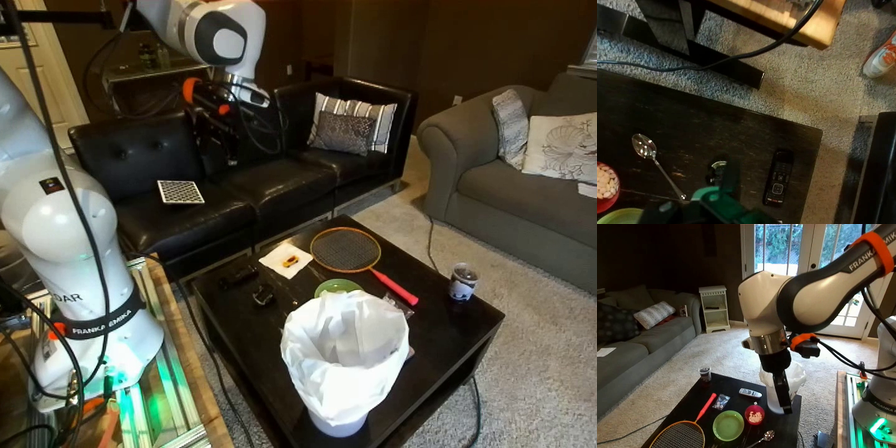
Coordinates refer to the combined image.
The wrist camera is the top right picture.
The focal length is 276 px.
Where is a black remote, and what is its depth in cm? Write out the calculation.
Position in the image: (778, 178)
Edge pixels: (771, 206), (786, 149)
Apparent size = sqrt((786 - 771)**2 + (206 - 149)**2) = 59 px
Real size ~ 15.4 cm
Depth = focal length * real size / apparent size = 276 * 15.4 / 59 = 72.0 cm
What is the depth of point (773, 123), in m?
0.721
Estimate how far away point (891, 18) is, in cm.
122.8
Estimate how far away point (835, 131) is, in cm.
119.4
